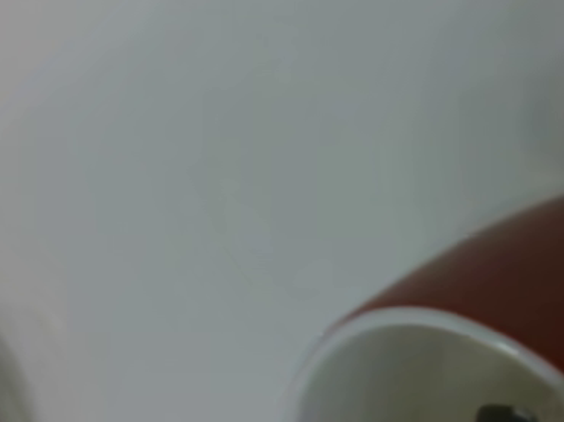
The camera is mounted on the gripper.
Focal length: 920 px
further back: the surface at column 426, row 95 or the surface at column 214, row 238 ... The surface at column 214, row 238.
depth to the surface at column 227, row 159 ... 0.292 m.
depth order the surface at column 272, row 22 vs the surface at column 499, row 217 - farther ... The surface at column 272, row 22.
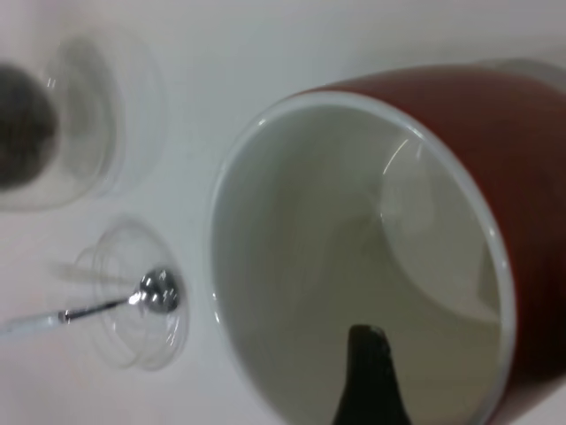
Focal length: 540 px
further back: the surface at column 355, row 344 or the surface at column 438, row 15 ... The surface at column 438, row 15.
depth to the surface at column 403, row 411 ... 0.092 m.
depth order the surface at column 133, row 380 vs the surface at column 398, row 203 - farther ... The surface at column 133, row 380.
